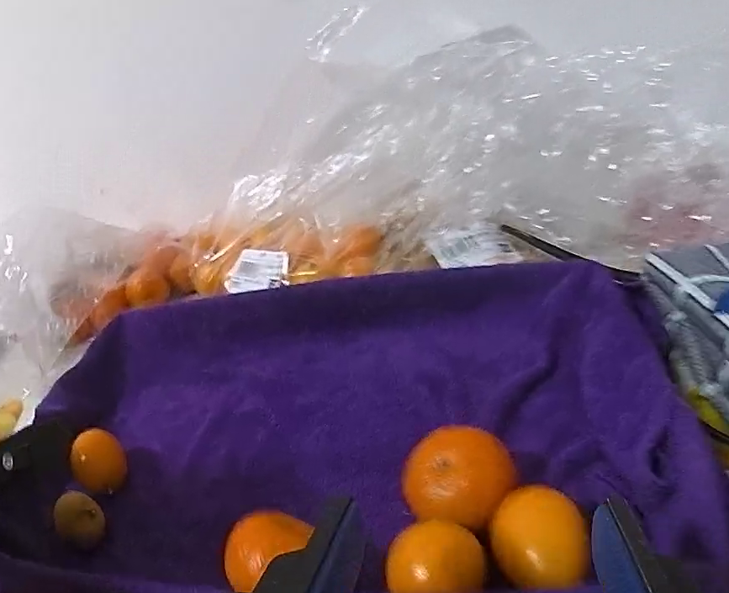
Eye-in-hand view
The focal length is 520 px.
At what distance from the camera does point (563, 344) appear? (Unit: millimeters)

It's roughly 252 millimetres from the lens.

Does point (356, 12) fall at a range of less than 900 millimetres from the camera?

Yes.

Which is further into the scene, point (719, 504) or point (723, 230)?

Point (723, 230) is further.

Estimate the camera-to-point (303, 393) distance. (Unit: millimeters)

I'd say 279 millimetres.

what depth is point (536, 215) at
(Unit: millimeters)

331 millimetres, roughly.

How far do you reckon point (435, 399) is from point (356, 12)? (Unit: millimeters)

321 millimetres

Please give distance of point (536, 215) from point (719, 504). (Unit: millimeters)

About 237 millimetres, straight-line.

